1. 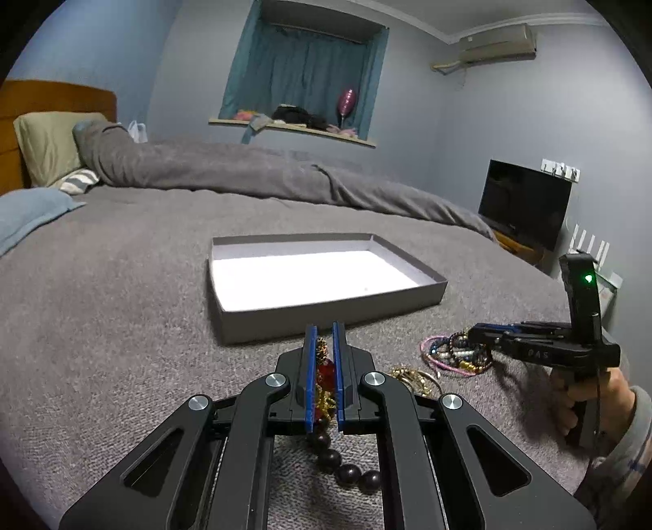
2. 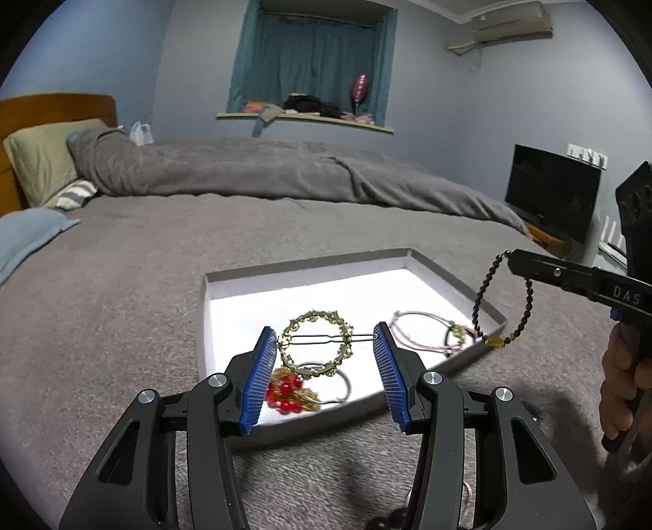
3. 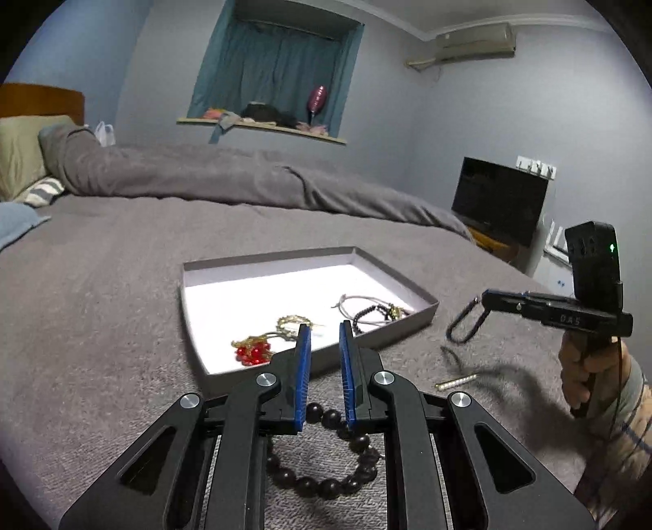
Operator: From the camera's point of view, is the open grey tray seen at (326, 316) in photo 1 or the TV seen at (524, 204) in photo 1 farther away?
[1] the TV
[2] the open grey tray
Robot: 1
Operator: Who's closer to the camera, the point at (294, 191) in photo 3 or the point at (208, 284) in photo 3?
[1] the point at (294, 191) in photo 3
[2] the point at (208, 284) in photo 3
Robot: 2
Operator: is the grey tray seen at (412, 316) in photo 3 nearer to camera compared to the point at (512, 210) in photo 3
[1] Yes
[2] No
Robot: 1
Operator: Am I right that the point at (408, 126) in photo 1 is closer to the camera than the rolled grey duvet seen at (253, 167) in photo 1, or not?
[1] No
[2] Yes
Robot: 1
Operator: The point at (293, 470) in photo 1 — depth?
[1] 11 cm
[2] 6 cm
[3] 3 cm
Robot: 1
